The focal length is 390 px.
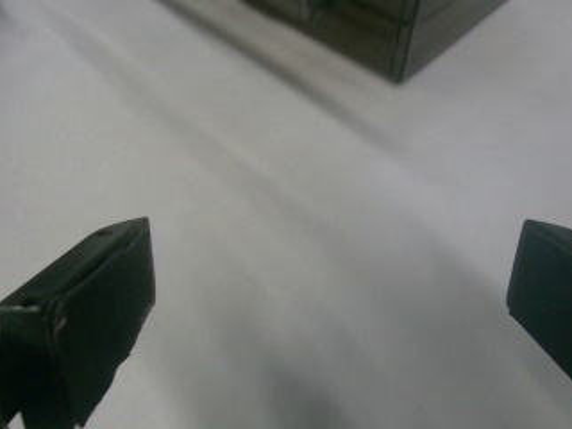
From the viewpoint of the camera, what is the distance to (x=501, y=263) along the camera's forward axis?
0.157 metres

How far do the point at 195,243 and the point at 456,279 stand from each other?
0.109 meters

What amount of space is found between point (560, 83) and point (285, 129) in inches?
6.15

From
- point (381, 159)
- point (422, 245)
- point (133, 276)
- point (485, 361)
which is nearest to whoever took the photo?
point (133, 276)

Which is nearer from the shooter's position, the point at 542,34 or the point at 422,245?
the point at 422,245

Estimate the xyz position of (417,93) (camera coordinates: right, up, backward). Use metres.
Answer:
(0.073, 0.067, -0.213)

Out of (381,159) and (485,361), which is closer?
(485,361)

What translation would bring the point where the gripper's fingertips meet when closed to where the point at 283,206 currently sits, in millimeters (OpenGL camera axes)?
(-11, 12, -65)

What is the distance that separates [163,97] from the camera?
0.220 meters

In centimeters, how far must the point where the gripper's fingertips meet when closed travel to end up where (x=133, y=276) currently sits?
5.2

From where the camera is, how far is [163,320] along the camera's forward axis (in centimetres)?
15.1

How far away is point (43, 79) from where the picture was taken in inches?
9.22

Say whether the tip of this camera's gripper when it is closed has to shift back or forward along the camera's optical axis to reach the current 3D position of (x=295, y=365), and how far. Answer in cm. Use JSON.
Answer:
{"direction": "forward", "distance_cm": 2.8}

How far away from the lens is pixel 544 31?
23.8 cm

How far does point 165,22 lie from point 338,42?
120mm

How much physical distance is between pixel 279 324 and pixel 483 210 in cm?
10.3

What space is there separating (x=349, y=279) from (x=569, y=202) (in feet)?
0.351

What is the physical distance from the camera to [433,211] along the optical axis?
6.76 inches

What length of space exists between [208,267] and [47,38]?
0.689 feet

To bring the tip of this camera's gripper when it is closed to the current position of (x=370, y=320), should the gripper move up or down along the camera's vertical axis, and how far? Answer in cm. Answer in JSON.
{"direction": "down", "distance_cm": 3.2}

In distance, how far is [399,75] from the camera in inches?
8.36

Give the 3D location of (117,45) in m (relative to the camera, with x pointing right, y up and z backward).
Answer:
(-0.108, 0.109, -0.249)

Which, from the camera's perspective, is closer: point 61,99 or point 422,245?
point 422,245

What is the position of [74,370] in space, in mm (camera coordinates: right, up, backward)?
(-34, -25, -62)

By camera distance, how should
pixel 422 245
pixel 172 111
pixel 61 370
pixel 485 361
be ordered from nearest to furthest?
pixel 61 370 < pixel 485 361 < pixel 422 245 < pixel 172 111

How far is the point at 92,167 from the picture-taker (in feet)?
0.639

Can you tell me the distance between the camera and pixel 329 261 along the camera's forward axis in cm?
16.1
